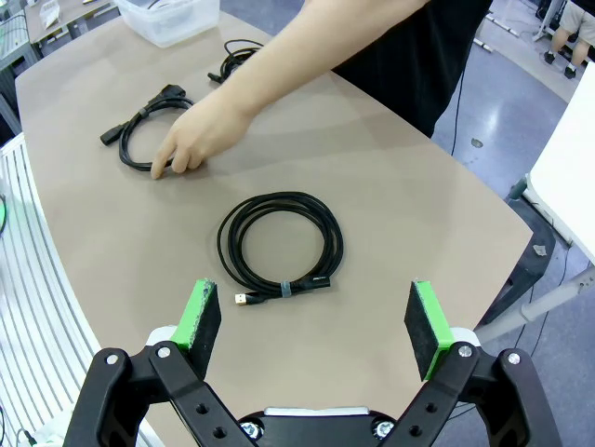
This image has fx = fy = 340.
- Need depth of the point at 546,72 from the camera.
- 2.490 m.
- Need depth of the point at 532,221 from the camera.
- 1.032 m.
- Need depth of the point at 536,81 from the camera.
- 2.347 m.
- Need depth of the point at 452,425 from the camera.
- 1.077 m.
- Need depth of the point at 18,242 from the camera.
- 0.577 m.
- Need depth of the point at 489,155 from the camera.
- 1.787 m.
